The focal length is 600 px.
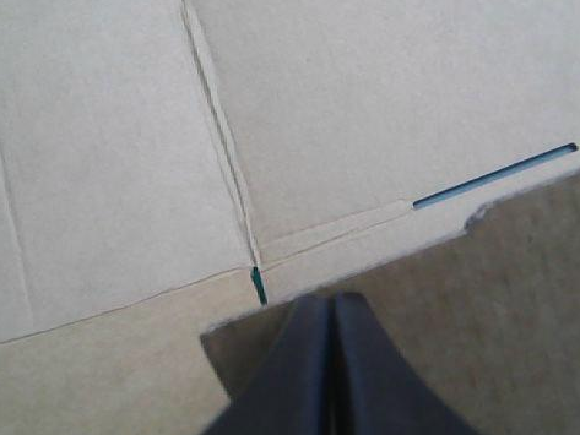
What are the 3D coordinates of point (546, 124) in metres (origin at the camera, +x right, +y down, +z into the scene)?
(0.087, -0.032, 0.201)

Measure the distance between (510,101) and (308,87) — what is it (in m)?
0.072

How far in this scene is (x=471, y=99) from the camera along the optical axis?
208 mm

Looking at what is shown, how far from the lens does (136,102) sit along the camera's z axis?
0.769ft

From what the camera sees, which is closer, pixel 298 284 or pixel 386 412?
pixel 386 412

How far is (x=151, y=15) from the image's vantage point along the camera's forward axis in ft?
0.794

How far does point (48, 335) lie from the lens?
0.722 ft

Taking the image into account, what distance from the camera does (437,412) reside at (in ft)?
0.252

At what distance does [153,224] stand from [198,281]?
0.027m

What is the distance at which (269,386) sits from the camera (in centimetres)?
8.6

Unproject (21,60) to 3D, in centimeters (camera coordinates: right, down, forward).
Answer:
(-10.8, -6.4, 24.9)

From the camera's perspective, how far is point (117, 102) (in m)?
0.236

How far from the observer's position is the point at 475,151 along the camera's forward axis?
8.04 inches

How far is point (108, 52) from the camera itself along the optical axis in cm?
24.2

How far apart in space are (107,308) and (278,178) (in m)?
0.075

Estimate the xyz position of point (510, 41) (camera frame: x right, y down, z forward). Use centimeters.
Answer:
(7.9, -6.3, 21.0)

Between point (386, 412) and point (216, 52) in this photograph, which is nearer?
point (386, 412)

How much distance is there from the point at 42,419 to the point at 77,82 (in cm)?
12.4

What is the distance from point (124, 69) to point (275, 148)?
0.232 ft

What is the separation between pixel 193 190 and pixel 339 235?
0.056 m
